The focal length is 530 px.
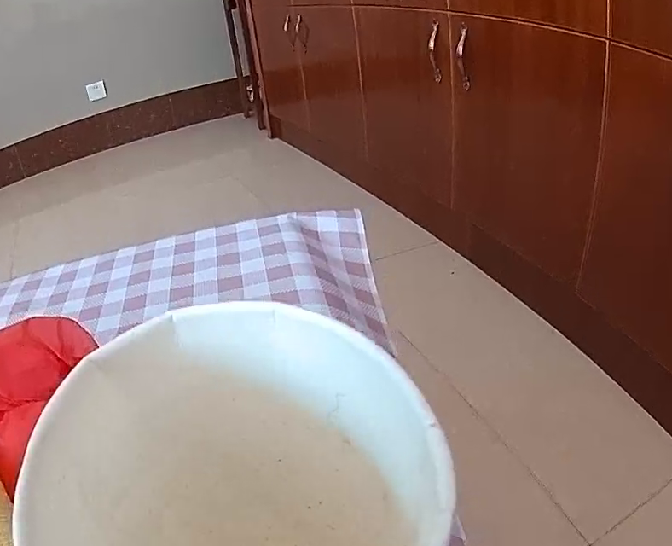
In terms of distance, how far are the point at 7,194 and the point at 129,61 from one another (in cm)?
82.8

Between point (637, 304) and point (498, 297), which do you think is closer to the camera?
point (637, 304)

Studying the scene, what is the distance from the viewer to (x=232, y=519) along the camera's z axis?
0.11 metres

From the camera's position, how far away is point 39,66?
198.2 cm

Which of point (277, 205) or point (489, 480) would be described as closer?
point (489, 480)

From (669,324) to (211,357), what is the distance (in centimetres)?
81.0

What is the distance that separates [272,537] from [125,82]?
250.4 cm

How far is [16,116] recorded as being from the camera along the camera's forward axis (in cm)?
203.1

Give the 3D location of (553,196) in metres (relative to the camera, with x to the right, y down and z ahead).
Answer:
(0.387, -0.149, 0.874)

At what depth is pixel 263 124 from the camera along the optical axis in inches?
85.73

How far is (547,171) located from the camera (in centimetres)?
87.1

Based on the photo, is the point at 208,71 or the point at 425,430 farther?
the point at 208,71

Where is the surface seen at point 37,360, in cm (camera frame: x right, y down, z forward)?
(-11.2, 2.9, 17.2)

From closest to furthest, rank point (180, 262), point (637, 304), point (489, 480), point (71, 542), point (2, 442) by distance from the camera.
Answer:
1. point (71, 542)
2. point (2, 442)
3. point (180, 262)
4. point (489, 480)
5. point (637, 304)

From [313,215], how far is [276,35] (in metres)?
1.57

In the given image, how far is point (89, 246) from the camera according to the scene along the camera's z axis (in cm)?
145.8

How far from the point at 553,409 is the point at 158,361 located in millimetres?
828

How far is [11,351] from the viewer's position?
171mm

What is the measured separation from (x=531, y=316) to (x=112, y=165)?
5.970 ft

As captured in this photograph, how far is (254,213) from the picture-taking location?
4.955 feet

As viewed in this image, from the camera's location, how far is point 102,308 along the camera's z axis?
0.29 m

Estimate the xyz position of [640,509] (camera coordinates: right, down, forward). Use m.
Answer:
(0.462, 0.308, 0.617)

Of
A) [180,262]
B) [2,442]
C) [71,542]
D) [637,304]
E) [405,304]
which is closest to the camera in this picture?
[71,542]
